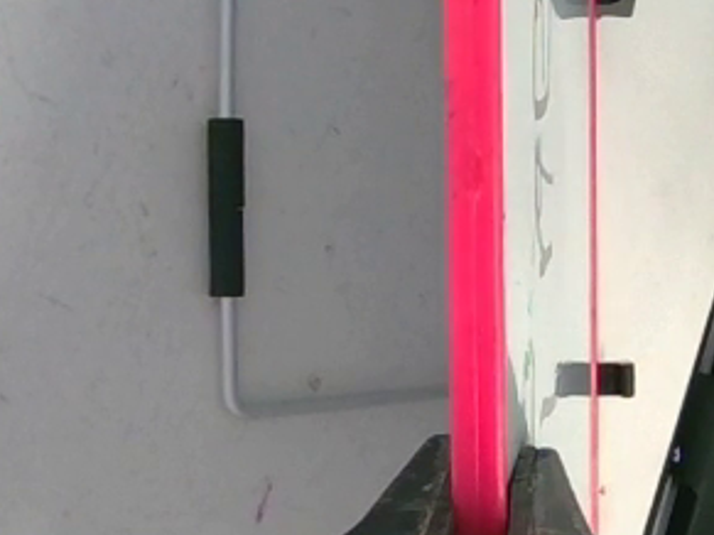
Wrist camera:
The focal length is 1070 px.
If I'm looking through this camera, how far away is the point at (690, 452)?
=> 48.6 centimetres
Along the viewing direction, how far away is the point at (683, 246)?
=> 47.2 centimetres
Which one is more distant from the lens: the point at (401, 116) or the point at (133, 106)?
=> the point at (401, 116)
